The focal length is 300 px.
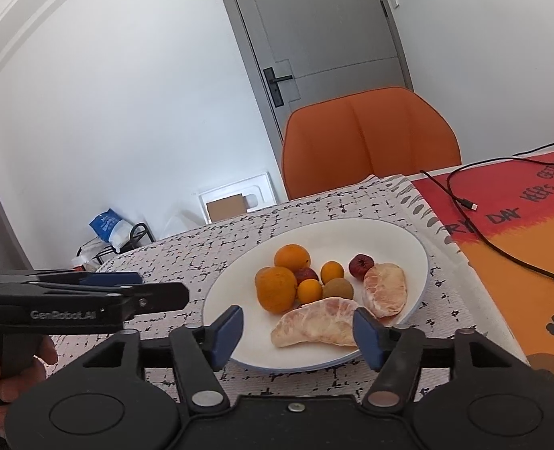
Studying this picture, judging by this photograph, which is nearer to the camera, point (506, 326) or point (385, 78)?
point (506, 326)

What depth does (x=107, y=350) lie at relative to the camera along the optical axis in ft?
0.24

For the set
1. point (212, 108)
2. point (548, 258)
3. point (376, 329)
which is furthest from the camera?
point (212, 108)

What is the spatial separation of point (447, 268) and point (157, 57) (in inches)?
74.75

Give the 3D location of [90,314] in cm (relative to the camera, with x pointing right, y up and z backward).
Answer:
(-9.6, -4.4, -12.6)

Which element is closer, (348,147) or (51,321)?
(51,321)

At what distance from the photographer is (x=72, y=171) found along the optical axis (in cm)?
186.3

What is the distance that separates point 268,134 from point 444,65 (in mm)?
1027

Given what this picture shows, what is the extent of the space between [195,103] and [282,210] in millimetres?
1409

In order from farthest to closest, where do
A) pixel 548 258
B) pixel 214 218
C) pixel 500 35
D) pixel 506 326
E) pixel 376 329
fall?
pixel 214 218, pixel 500 35, pixel 548 258, pixel 506 326, pixel 376 329

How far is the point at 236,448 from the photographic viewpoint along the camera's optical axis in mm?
41

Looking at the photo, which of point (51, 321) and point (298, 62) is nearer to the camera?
point (51, 321)

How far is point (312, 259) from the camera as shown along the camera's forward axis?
1.078 ft

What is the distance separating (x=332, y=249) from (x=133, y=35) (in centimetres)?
194.8

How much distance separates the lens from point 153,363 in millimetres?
81

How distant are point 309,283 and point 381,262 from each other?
0.08 m

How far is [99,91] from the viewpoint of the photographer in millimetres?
1621

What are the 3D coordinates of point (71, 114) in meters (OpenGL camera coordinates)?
(-1.488, 0.810, -1.684)

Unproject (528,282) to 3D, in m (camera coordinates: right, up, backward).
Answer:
(0.227, -0.049, -0.197)

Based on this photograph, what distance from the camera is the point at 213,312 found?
0.26 meters

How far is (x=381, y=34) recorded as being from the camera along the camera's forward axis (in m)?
1.38

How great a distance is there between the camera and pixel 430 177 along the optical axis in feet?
1.50

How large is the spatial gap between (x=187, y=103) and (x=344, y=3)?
109.3cm
